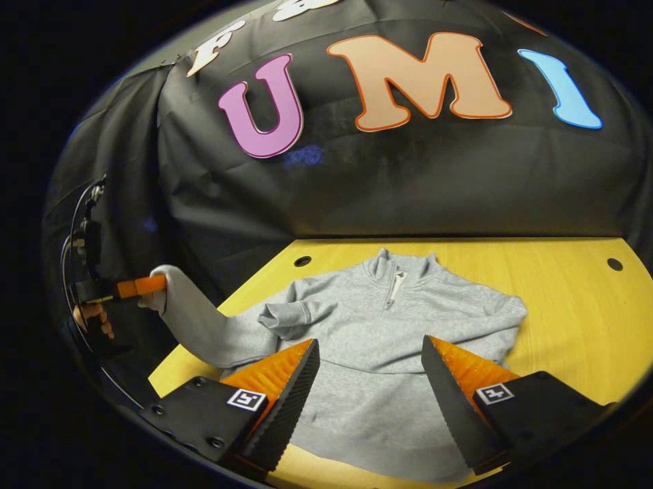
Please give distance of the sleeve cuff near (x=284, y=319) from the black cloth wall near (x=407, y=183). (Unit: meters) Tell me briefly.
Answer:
Around 0.424 m, point to point.
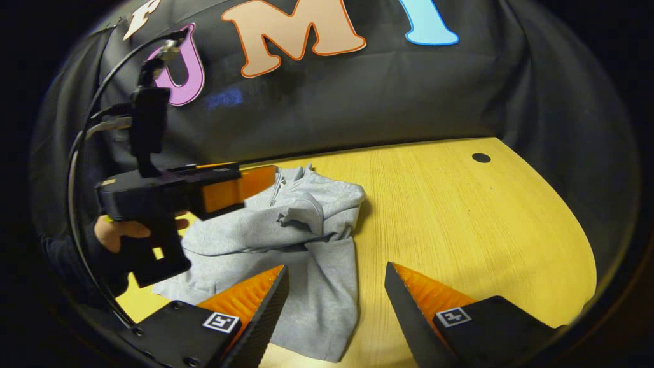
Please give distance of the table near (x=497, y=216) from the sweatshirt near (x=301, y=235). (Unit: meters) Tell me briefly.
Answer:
Around 0.358 m, point to point.
